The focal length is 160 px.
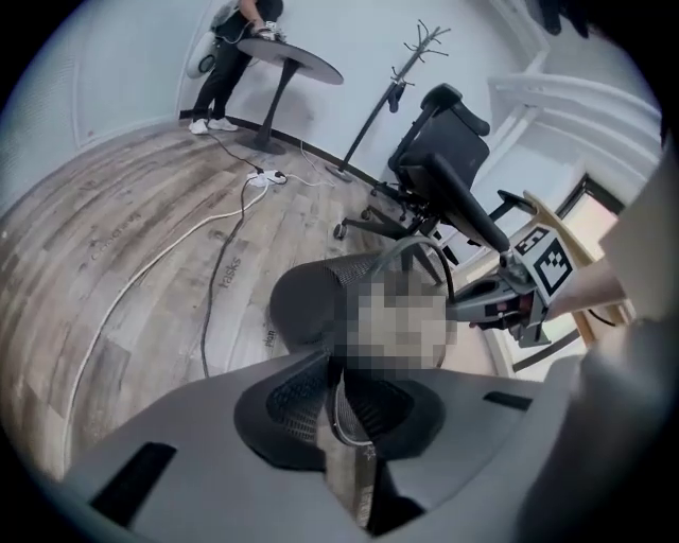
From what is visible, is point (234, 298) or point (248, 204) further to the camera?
point (248, 204)

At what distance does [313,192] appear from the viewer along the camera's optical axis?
2.959 feet

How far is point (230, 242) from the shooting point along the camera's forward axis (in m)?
0.421

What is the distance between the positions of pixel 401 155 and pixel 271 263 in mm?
644

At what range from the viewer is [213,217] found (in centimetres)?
43.5

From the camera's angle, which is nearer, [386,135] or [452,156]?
[452,156]

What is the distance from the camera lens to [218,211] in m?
0.460

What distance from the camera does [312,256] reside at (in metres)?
0.563

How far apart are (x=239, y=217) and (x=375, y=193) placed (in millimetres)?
1460

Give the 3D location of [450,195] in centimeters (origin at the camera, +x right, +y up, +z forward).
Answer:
(33.2, 22.5, 38.0)

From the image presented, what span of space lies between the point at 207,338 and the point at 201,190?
0.575 metres

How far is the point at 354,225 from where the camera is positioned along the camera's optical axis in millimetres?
693

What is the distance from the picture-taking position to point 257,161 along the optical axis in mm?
830

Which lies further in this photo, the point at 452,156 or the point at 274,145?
the point at 274,145

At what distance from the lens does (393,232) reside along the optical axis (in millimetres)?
741

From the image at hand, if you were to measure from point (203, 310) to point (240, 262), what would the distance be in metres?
0.164

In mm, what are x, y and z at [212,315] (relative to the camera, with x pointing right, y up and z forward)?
(-270, -94, 290)
